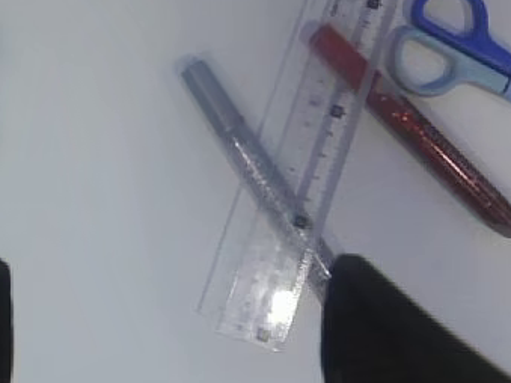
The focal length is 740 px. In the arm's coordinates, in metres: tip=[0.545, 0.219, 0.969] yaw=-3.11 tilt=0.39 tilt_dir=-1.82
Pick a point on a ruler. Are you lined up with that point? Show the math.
Ruler: at (263, 264)
Spot straight below the gripper: (108, 190)
Gap right in the picture ≈ 0.068 m
Gap up in the picture ≈ -0.032 m
Picture right, in the arm's axes = (cos(yaw), sin(yaw)) = (cos(-3.11), sin(-3.11)) = (-1.000, -0.032)
Picture up, in the arm's axes = (-sin(yaw), cos(yaw)) = (0.032, -1.000)
Move = gap right × picture right + gap up × picture up = 0.068 × (-1.000, -0.032) + (-0.032) × (0.032, -1.000) = (-0.069, 0.030) m
Goal = tip + move = (0.545, 0.219) + (-0.069, 0.030) = (0.476, 0.249) m
Length of the move = √((-0.069)² + 0.030²) = 0.075 m
Lined up (within 0.02 m)? 0.075 ≥ 0.02, so no
